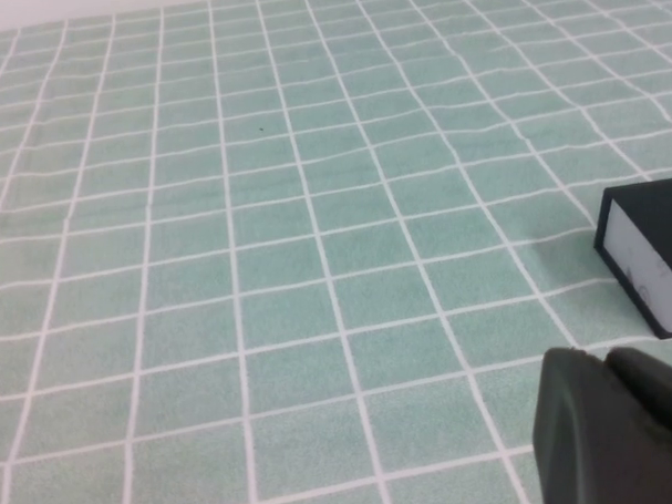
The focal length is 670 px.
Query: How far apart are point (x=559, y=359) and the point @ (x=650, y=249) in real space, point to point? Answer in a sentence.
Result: The Euclidean distance from point (x=559, y=359) to the point @ (x=650, y=249) measures 0.207 metres.
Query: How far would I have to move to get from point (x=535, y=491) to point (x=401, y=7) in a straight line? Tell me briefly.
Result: Straight-line distance, point (x=535, y=491) to point (x=401, y=7): 0.489 metres.
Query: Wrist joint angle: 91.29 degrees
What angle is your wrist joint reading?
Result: 91.29 degrees
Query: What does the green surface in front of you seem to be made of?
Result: It looks like fabric, such as a checked cloth.
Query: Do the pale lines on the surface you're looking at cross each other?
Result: Yes, they form a grid.
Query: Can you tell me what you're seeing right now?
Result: I see a pale green surface covered with a grid of white lines, with a black and light-grey boxy object at the right edge and a dark part of what is probably my gripper in the bottom right corner.
